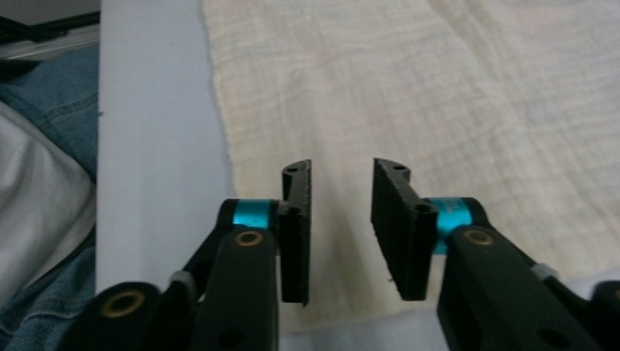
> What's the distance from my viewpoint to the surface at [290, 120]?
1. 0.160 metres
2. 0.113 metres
1
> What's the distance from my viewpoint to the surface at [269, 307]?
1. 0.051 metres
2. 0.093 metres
1
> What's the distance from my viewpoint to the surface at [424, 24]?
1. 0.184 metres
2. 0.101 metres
1
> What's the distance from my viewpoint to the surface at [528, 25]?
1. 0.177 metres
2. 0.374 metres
1
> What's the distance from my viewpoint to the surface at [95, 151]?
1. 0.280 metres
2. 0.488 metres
1
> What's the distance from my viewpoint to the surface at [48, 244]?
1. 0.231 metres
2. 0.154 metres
1
